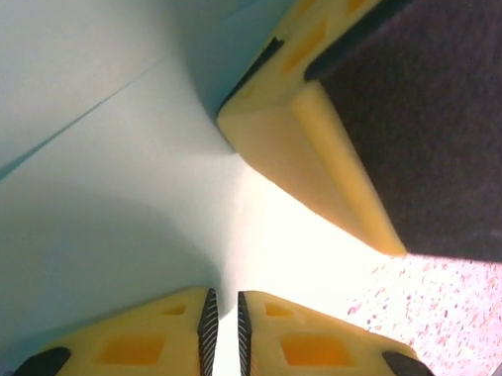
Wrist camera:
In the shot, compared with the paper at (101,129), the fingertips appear lower.
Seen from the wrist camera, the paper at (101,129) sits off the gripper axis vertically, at 4.7 cm up.
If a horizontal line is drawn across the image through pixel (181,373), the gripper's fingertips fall above it.
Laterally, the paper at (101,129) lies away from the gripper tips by 2.3 cm to the left.
